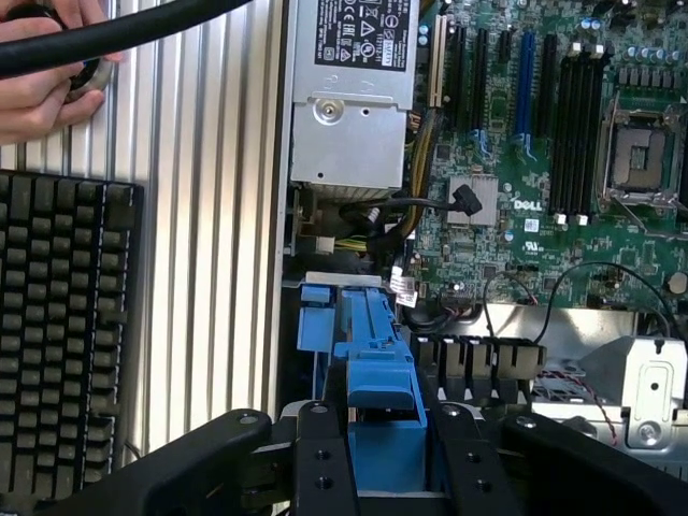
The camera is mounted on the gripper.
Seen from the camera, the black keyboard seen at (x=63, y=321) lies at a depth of 14.7 inches.
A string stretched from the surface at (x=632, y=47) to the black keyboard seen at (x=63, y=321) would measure 22.3 inches.
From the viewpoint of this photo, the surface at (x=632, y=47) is 14.9 inches away.
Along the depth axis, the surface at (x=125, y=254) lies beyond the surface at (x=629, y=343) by 2.1 inches.
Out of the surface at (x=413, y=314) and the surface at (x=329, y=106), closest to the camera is the surface at (x=329, y=106).
